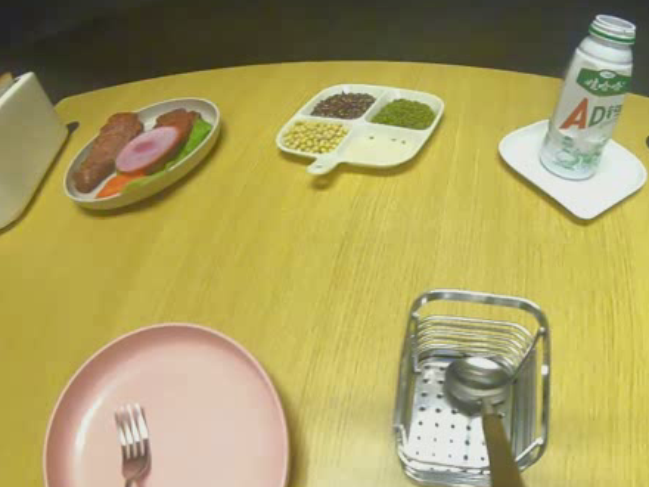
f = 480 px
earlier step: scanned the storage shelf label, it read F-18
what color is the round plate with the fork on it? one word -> pink
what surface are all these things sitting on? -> a light wooden table
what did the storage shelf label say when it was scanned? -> the shelf label said F-18.
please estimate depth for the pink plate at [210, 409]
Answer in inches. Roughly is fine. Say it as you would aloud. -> thirteen inches
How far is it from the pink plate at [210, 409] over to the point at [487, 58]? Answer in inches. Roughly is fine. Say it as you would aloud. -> twenty-five inches
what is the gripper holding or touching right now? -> can't tell, gripper isn't visible
